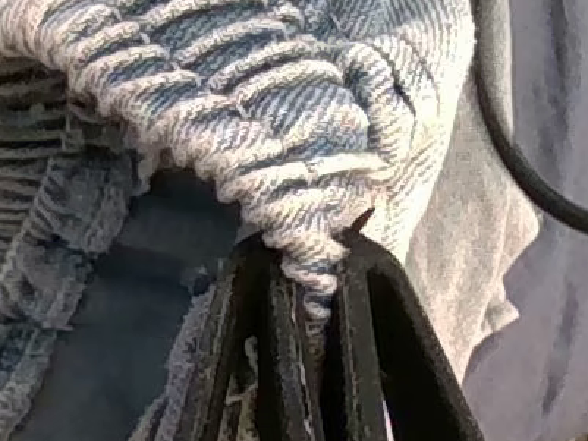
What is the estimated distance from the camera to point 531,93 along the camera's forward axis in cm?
43.5

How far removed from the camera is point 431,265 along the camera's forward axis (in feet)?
1.182

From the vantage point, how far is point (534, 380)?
48.1 cm

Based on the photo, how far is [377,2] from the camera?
5.62 inches

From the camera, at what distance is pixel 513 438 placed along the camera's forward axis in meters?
0.488

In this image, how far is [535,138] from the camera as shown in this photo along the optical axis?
0.440m

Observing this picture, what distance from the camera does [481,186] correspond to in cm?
37.3
